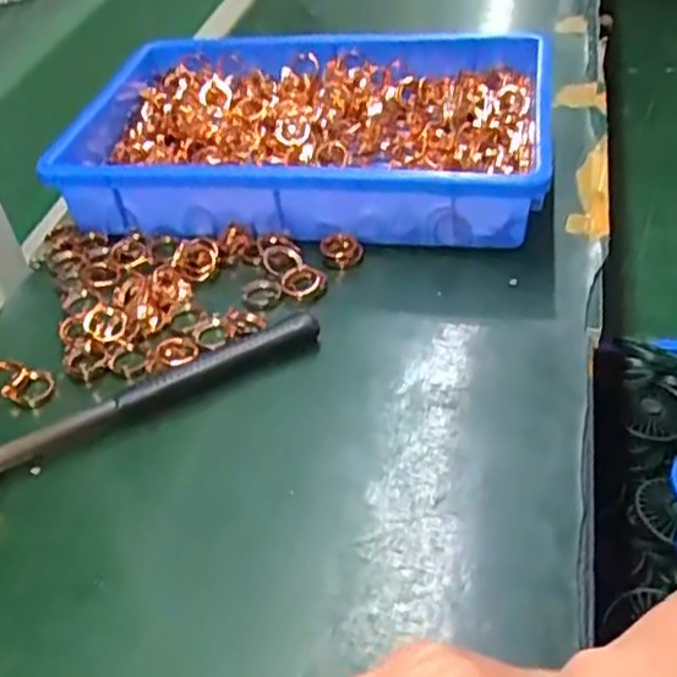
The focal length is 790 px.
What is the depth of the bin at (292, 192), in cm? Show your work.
Edges: (45, 150), (552, 146)
Real size ≈ 40.5 cm
Apparent size = √((552 − 45)² + (150 − 146)²) = 507 px
Distance = focal length × real size ÷ apparent size = 790 × 40.5 ÷ 507 = 63.1 cm
